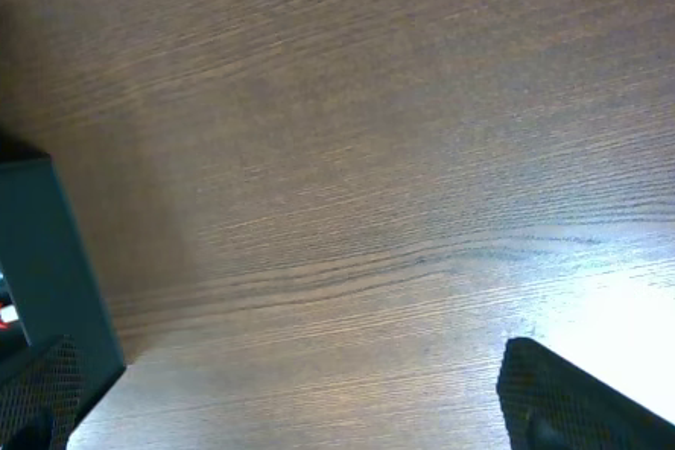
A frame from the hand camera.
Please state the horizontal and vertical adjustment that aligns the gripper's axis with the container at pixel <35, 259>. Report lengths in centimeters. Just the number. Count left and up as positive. 17.8, -12.1
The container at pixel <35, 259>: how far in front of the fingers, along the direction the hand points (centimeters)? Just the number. 21.5
